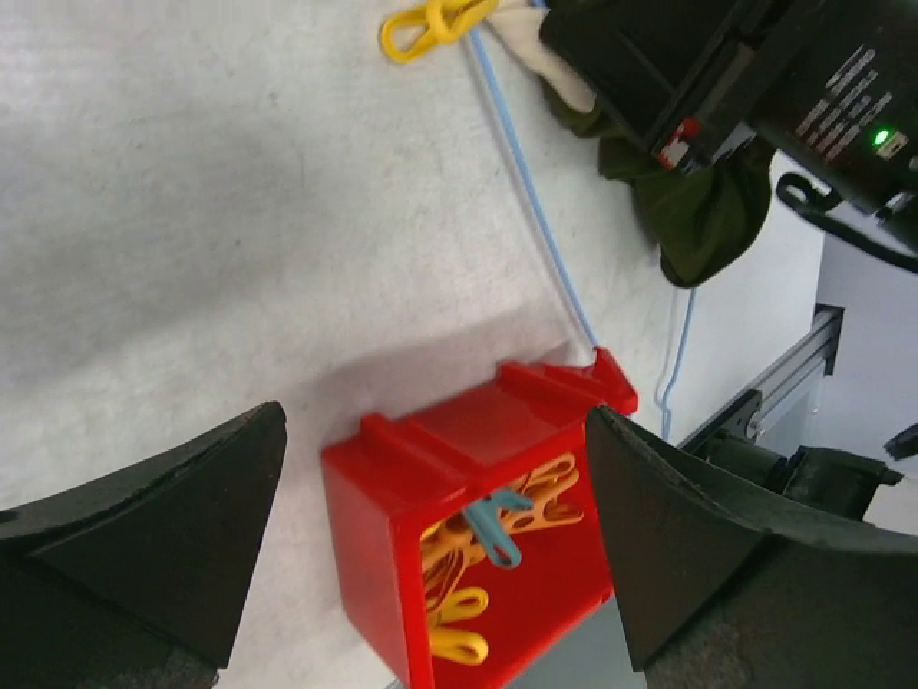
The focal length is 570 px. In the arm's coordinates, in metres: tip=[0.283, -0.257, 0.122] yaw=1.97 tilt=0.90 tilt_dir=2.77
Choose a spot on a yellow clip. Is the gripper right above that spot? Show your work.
Yellow clip: at (445, 27)
Where the gripper would land: (275, 336)
Error right in the picture ≈ 0.072 m
Error up in the picture ≈ 0.118 m
Picture right, in the arm's axes = (cos(yaw), sin(yaw)) = (cos(1.97), sin(1.97)) = (-0.389, 0.921)
Picture up, in the arm's axes = (-sin(yaw), cos(yaw)) = (-0.921, -0.389)
Move = error right · picture right + error up · picture up = 0.072 · (-0.389, 0.921) + 0.118 · (-0.921, -0.389) = (-0.137, 0.020) m
Goal = tip + move = (0.283, -0.257) + (-0.137, 0.020) = (0.146, -0.237) m
Length of the move = √((-0.137)² + 0.020²) = 0.138 m
Lined up (within 0.02 m)? 0.138 ≥ 0.02, so no
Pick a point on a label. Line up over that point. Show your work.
Label: at (849, 106)
Where the gripper would land: (275, 336)
Error right in the picture ≈ 0.134 m
Error up in the picture ≈ 0.083 m
Picture right, in the arm's axes = (cos(yaw), sin(yaw)) = (cos(1.97), sin(1.97)) = (-0.389, 0.921)
Picture up, in the arm's axes = (-sin(yaw), cos(yaw)) = (-0.921, -0.389)
Move = error right · picture right + error up · picture up = 0.134 · (-0.389, 0.921) + 0.083 · (-0.921, -0.389) = (-0.129, 0.091) m
Goal = tip + move = (0.283, -0.257) + (-0.129, 0.091) = (0.154, -0.166) m
Length of the move = √((-0.129)² + 0.091²) = 0.158 m
Already lined up (within 0.02 m)? 0.158 ≥ 0.02, so no
